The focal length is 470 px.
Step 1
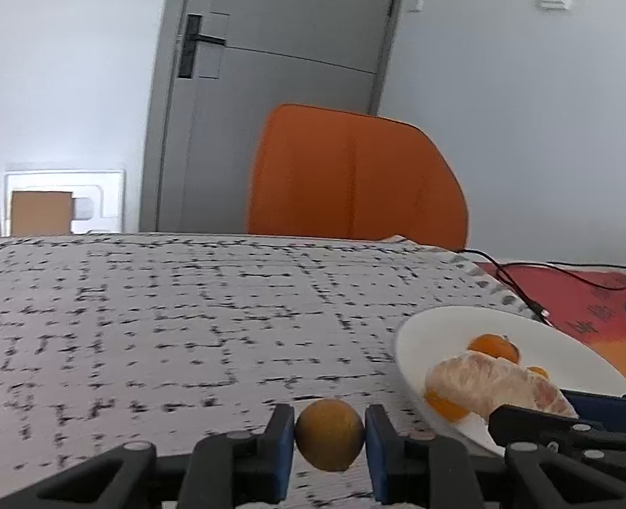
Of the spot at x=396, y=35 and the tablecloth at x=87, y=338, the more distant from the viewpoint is the spot at x=396, y=35.
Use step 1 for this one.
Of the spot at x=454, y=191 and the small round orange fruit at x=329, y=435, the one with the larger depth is the spot at x=454, y=191.
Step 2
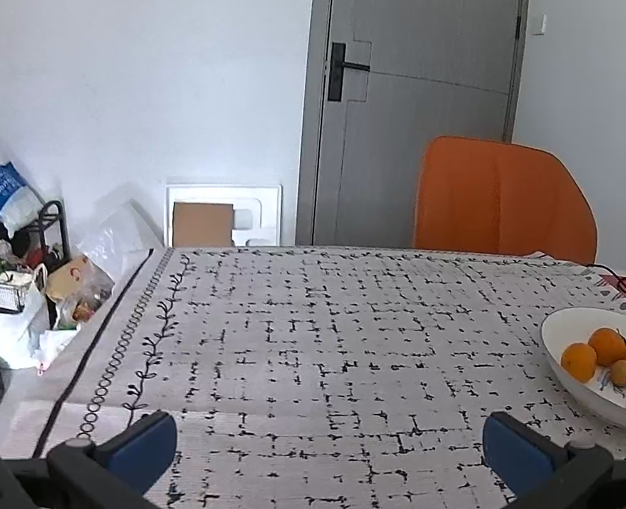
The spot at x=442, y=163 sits 897 mm from the camera.
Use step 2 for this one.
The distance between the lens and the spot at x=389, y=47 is 1683 mm.
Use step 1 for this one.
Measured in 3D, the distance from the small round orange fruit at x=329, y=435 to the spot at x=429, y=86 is 1581 mm.
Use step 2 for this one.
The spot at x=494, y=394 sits 372 mm from the camera.
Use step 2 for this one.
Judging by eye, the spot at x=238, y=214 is 1854 mm from the camera.
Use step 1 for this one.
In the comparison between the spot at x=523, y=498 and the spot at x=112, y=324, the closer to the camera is the spot at x=523, y=498.
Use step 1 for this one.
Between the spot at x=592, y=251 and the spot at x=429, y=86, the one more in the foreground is the spot at x=592, y=251.
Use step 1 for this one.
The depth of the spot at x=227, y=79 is 1592 mm.
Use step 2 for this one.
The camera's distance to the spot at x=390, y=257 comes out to 658 mm.
